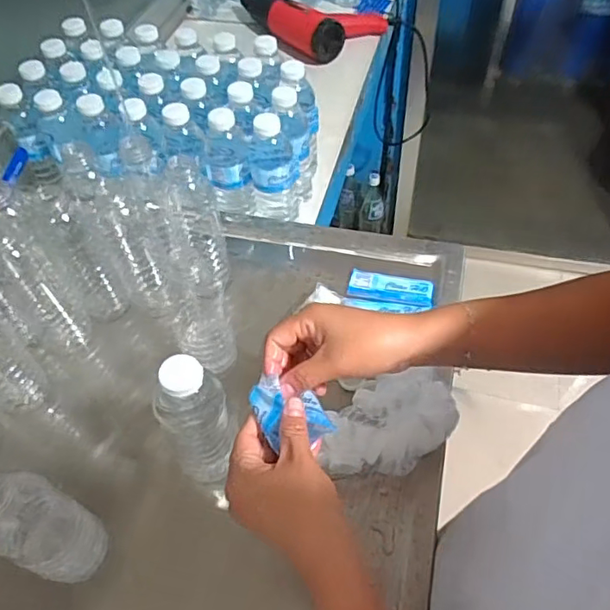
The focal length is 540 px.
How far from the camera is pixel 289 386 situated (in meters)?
0.411

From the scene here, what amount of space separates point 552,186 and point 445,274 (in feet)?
5.263

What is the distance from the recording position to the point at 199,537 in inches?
19.65

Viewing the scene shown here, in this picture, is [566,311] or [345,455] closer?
[566,311]

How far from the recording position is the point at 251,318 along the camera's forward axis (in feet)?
2.085

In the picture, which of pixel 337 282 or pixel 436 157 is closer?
pixel 337 282

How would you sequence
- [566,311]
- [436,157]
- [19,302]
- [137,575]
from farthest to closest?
1. [436,157]
2. [19,302]
3. [137,575]
4. [566,311]

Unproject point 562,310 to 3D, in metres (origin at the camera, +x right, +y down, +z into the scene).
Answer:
(0.197, 0.005, 0.403)

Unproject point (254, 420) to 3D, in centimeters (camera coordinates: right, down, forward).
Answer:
(-3.6, 8.7, 39.6)

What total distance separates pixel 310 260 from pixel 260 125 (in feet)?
0.560

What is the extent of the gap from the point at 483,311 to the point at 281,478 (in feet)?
0.656

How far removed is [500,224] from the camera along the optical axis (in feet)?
6.336

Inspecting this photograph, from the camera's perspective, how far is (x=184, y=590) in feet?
1.549

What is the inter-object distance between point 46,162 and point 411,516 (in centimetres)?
65.0

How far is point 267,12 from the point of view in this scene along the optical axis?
3.578ft

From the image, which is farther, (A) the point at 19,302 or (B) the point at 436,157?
(B) the point at 436,157

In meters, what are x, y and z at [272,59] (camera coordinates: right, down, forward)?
(-0.044, -0.339, 0.765)

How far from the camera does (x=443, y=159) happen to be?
193.9 cm

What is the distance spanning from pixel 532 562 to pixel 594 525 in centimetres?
4.0

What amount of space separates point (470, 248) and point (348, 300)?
4.272 feet

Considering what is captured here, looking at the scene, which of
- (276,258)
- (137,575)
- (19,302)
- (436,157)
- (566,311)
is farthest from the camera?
(436,157)

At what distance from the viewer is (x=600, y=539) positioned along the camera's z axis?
0.738 feet

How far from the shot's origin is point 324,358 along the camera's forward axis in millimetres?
402
